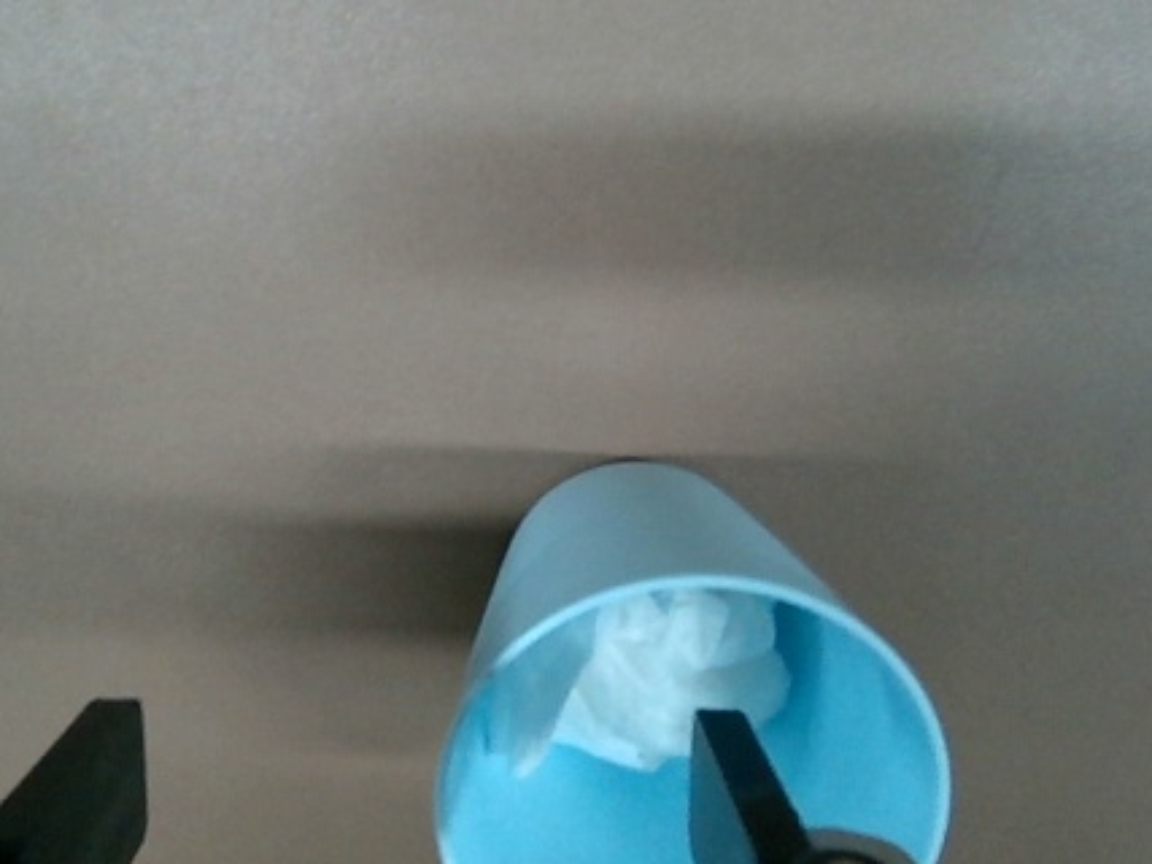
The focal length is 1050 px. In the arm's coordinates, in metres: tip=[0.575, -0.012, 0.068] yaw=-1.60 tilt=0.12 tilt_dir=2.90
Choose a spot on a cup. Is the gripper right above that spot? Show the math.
Cup: at (567, 846)
Going straight down, the gripper lands at: (446, 585)
Offset right in the image ~ 0.025 m
Offset up in the image ~ -0.027 m
Image right, in the arm's axes = (cos(yaw), sin(yaw)) = (cos(-1.60), sin(-1.60)) = (-0.029, -1.000)
Image up, in the arm's axes = (-sin(yaw), cos(yaw)) = (1.000, -0.029)
Move = offset right * image right + offset up * image up = 0.025 * (-0.029, -1.000) + (-0.027) * (1.000, -0.029) = (-0.028, -0.024) m
Target = tip + move = (0.575, -0.012) + (-0.028, -0.024) = (0.547, -0.036) m
Distance to move = sqrt((-0.028)**2 + (-0.024)**2) = 0.037 m
Lined up (within 0.02 m)? 0.037 >= 0.02, so no
